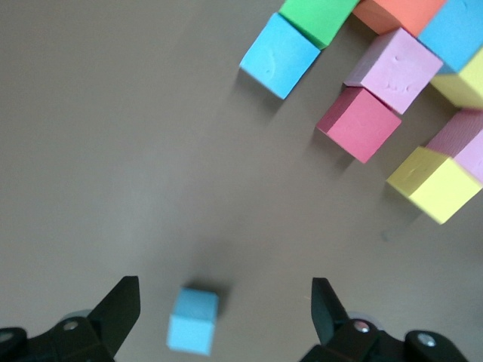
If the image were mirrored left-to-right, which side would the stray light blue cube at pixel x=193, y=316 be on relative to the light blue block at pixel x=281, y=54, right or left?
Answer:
right
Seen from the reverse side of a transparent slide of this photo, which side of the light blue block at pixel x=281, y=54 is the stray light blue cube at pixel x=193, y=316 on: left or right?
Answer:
right
